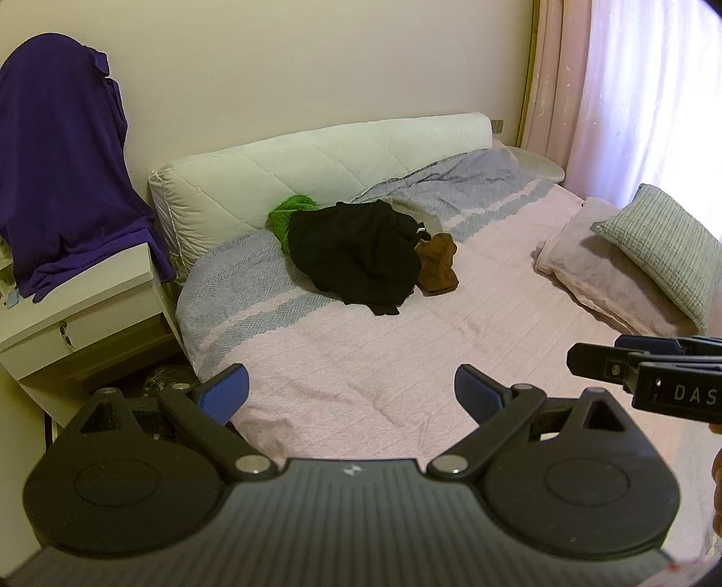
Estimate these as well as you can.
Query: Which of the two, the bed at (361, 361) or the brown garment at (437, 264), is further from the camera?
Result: The brown garment
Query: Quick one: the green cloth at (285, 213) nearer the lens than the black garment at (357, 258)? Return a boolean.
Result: False
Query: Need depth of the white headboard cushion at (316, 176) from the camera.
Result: 101.2 cm
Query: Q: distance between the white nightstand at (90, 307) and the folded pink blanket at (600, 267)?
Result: 136.4 cm
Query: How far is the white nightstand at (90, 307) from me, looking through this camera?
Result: 65.8 cm
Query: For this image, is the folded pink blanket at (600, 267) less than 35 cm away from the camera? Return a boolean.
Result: False
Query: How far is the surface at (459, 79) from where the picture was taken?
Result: 131.0 cm
